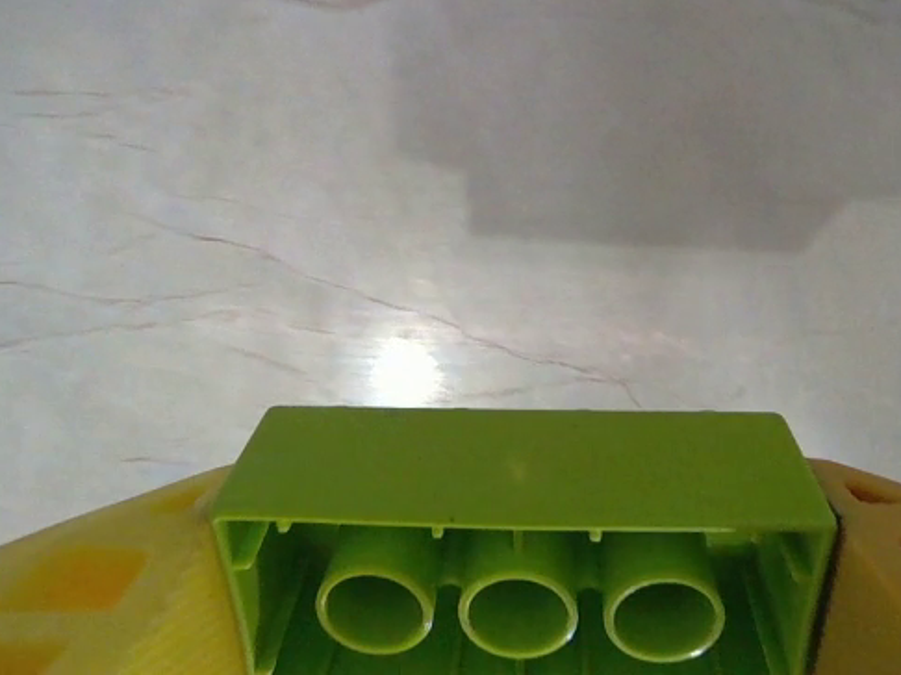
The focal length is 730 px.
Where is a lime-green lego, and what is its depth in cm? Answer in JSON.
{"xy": [395, 540], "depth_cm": 8.1}
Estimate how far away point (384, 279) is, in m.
0.148
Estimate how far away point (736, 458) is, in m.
0.083
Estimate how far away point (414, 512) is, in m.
0.075
